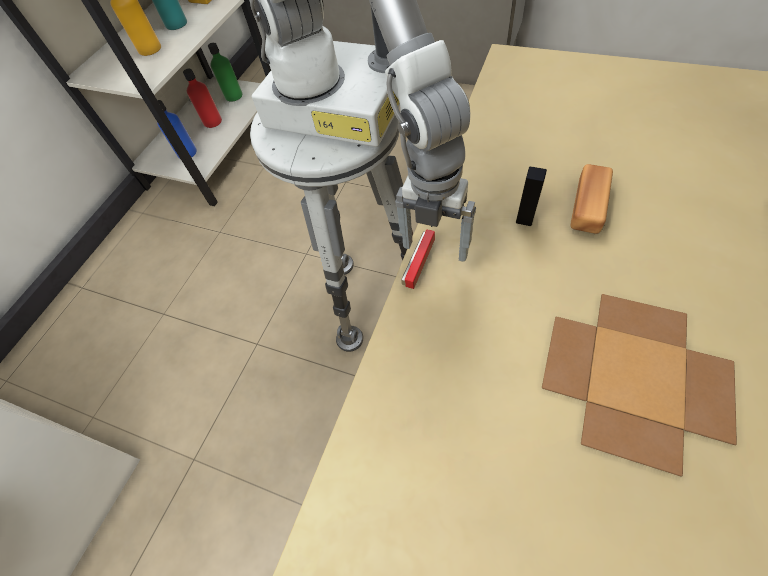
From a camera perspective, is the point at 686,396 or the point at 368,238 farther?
the point at 368,238

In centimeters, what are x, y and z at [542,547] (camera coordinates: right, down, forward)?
(18.8, 30.7, 52.7)

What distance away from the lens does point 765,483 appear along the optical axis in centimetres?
53.9

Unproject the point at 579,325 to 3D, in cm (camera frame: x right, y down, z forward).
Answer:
(29.3, 5.6, 66.7)

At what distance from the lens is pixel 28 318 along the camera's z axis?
5.701 feet

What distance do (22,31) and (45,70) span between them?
0.538 feet

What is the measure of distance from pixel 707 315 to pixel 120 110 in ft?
7.13

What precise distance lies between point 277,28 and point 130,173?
1593 millimetres

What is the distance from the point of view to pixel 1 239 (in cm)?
163.3

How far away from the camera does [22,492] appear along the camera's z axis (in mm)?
1070

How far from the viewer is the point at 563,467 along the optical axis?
0.57m

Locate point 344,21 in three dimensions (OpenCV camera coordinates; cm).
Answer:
(-20.0, -134.8, 224.9)

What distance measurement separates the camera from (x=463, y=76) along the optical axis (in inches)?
89.40

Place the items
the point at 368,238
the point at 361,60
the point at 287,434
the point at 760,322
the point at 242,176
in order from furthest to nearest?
the point at 242,176 > the point at 368,238 > the point at 287,434 > the point at 361,60 > the point at 760,322

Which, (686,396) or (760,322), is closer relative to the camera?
(686,396)

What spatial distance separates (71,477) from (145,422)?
0.31 metres

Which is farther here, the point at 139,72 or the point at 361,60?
the point at 139,72

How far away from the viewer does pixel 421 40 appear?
45.4 centimetres

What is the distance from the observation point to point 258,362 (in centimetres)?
157.6

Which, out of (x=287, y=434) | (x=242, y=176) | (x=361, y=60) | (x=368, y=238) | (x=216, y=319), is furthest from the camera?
(x=242, y=176)

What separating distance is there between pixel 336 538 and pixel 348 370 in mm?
976

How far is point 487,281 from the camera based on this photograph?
728 millimetres

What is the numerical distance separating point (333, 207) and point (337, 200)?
35.90 inches
